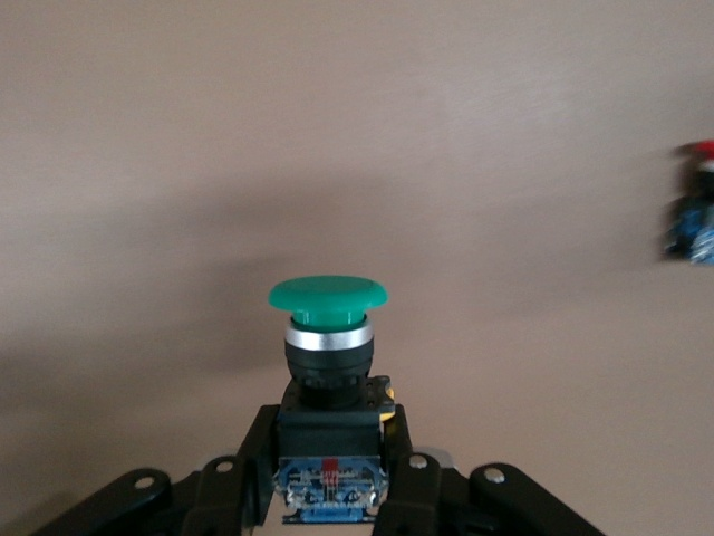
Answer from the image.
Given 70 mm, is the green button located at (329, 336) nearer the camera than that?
no
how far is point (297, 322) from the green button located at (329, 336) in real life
14 mm
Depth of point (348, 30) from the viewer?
271 mm
